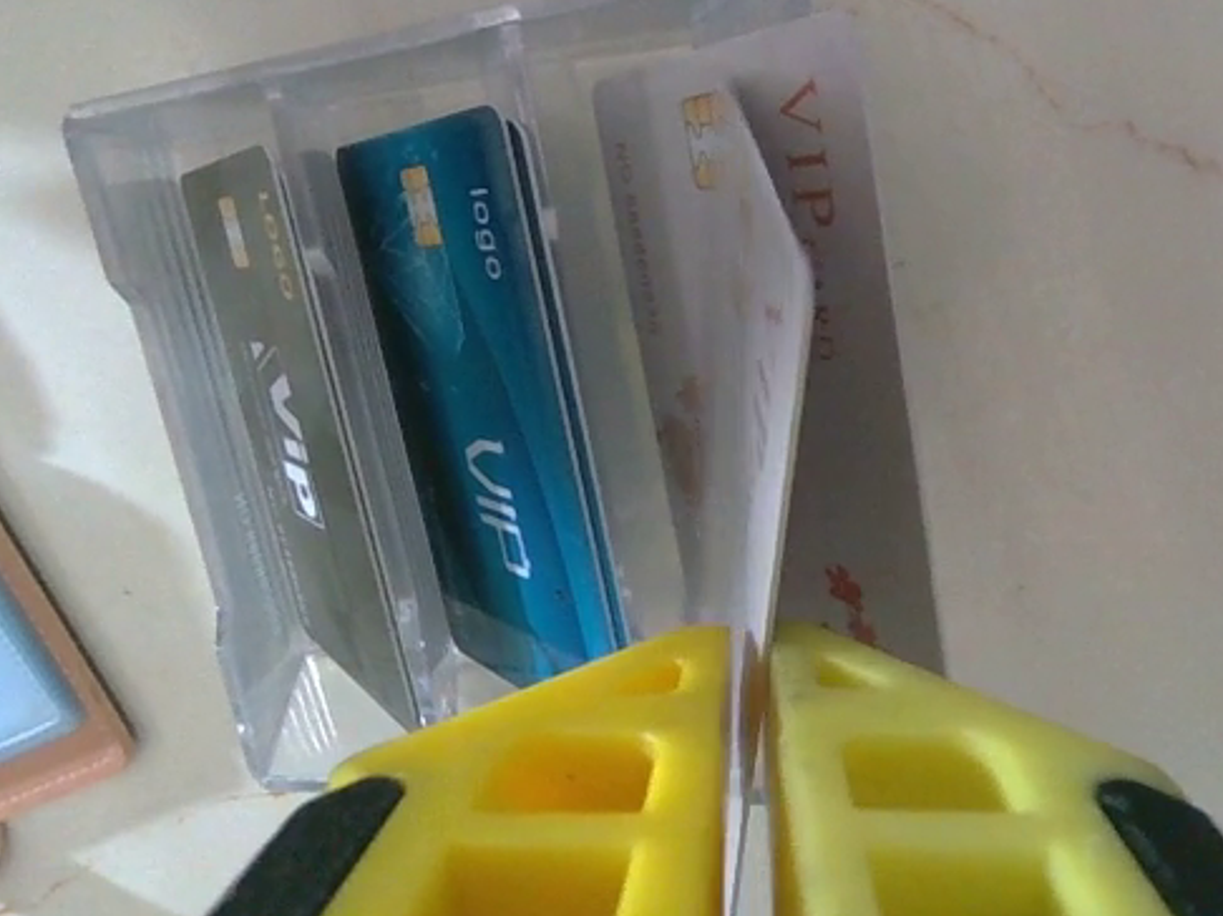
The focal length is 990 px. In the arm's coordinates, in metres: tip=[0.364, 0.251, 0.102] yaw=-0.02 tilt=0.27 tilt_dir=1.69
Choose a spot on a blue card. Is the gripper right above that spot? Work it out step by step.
Blue card: pixel (476, 398)
Going straight down, the gripper lands at: (765, 421)
Error right in the picture: about -0.036 m
Error up in the picture: about 0.016 m
Picture right, in the arm's axes = (cos(yaw), sin(yaw)) = (cos(-0.02), sin(-0.02)) = (1.000, -0.020)
Picture up, in the arm's axes = (-sin(yaw), cos(yaw)) = (0.020, 1.000)
Move = error right * picture right + error up * picture up = -0.036 * (1.000, -0.020) + 0.016 * (0.020, 1.000) = (-0.036, 0.017) m
New position = tip + move = (0.364, 0.251) + (-0.036, 0.017) = (0.328, 0.268) m
Length of the move = sqrt((-0.036)^2 + 0.017^2) = 0.040 m
Lined up (within 0.02 m)? 0.040 >= 0.02, so no
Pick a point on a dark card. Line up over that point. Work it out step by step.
Dark card: pixel (265, 371)
Going straight down, the gripper lands at: (765, 421)
Error right in the picture: about -0.076 m
Error up in the picture: about 0.014 m
Picture right, in the arm's axes = (cos(yaw), sin(yaw)) = (cos(-0.02), sin(-0.02)) = (1.000, -0.020)
Picture up, in the arm's axes = (-sin(yaw), cos(yaw)) = (0.020, 1.000)
Move = error right * picture right + error up * picture up = -0.076 * (1.000, -0.020) + 0.014 * (0.020, 1.000) = (-0.076, 0.016) m
New position = tip + move = (0.364, 0.251) + (-0.076, 0.016) = (0.288, 0.267) m
Length of the move = sqrt((-0.076)^2 + 0.016^2) = 0.078 m
Lined up before the move (within 0.02 m)? 0.078 >= 0.02, so no
